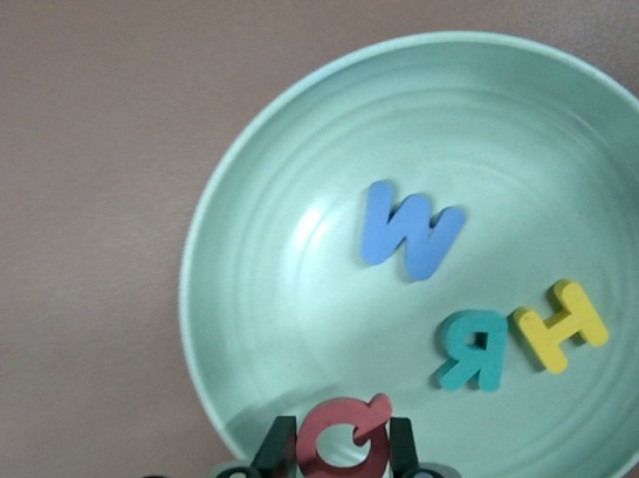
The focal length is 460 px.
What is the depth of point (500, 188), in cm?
18.2
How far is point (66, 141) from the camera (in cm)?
17.9
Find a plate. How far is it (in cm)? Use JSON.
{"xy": [226, 175], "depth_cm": 15.8}
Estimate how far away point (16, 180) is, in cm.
18.2
